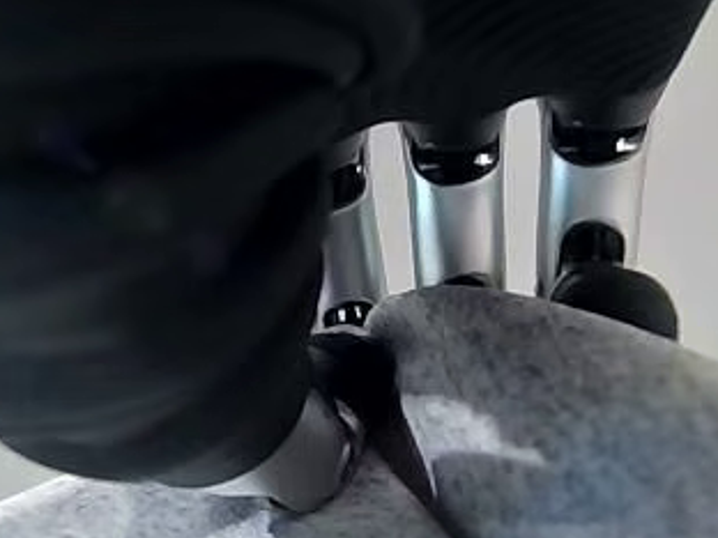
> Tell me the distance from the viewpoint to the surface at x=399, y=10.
0.071 m
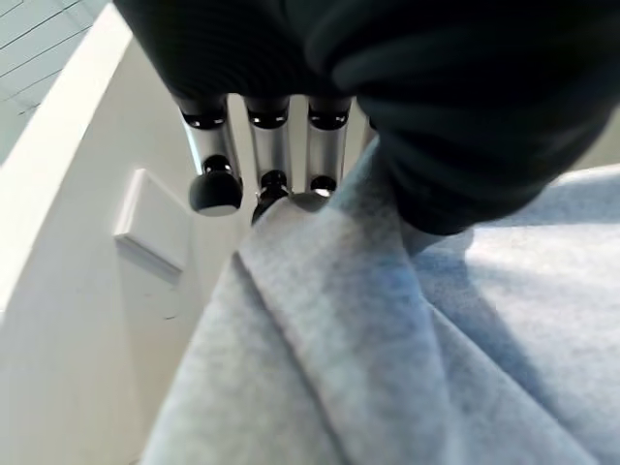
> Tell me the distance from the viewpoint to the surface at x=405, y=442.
0.066 m
